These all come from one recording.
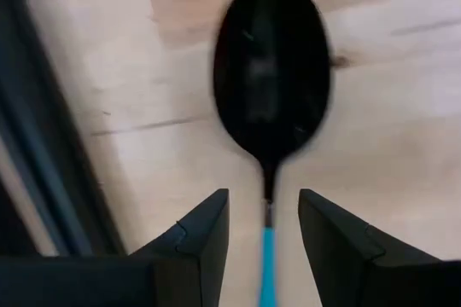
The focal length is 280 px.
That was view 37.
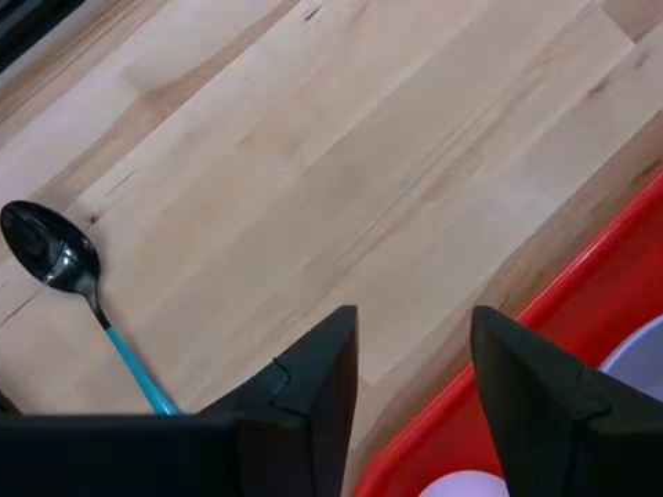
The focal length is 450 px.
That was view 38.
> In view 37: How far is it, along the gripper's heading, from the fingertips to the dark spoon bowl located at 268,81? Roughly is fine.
1 cm.
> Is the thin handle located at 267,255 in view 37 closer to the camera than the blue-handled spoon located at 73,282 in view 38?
Yes.
